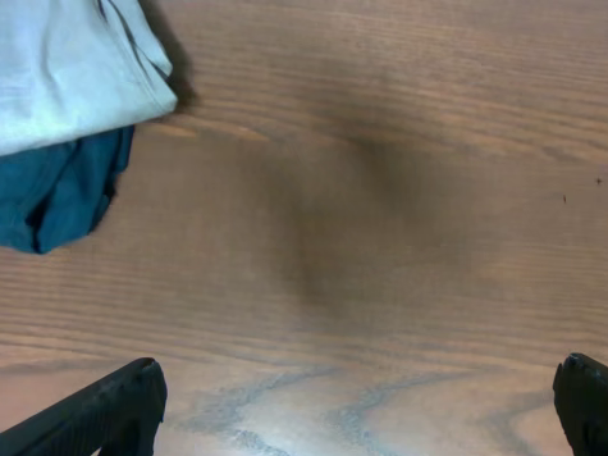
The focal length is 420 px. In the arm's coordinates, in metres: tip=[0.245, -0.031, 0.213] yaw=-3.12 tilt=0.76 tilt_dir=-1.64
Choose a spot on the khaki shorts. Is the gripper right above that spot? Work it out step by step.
Khaki shorts: at (39, 64)
Going straight down, the gripper lands at: (331, 365)
Error right in the picture ≈ -0.214 m
Error up in the picture ≈ 0.199 m
Picture right, in the arm's axes = (cos(yaw), sin(yaw)) = (cos(-3.12), sin(-3.12)) = (-1.000, -0.022)
Picture up, in the arm's axes = (-sin(yaw), cos(yaw)) = (0.022, -1.000)
Move = error right × picture right + error up × picture up = -0.214 × (-1.000, -0.022) + 0.199 × (0.022, -1.000) = (0.218, -0.194) m
Goal = tip + move = (0.245, -0.031) + (0.218, -0.194) = (0.463, -0.225) m
Distance to move = √(0.218² + (-0.194)²) = 0.292 m
Lined up (within 0.02 m)? 0.292 ≥ 0.02, so no
